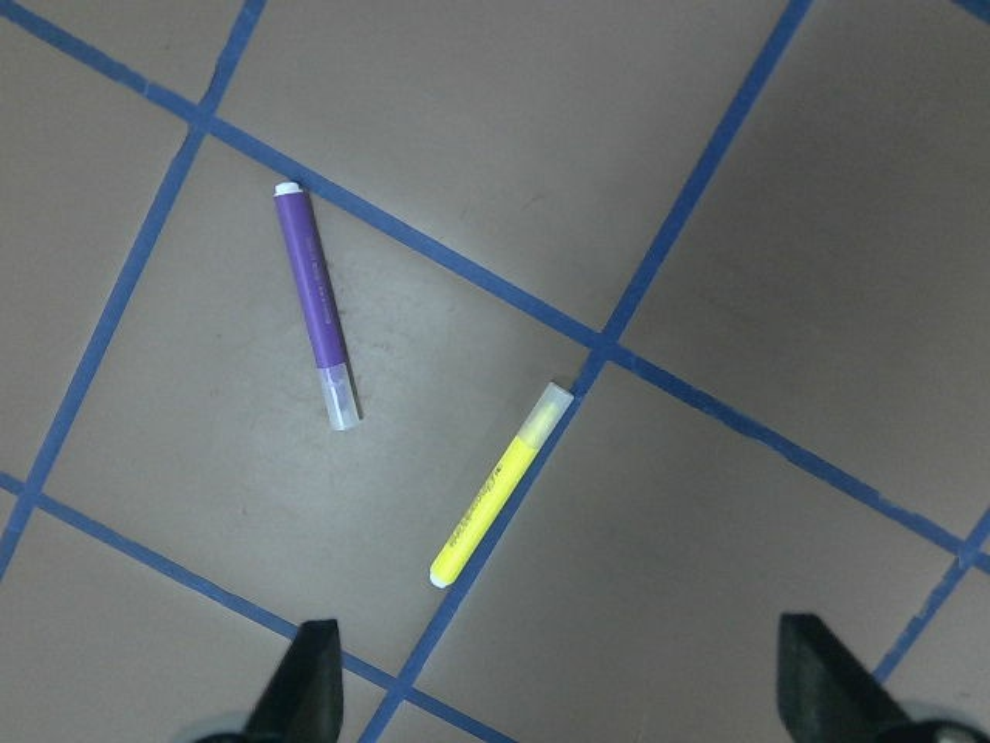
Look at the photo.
Please estimate the fingertips' distance from the pen at (294,208). Give it in inches. Leave out the unit.
11.0
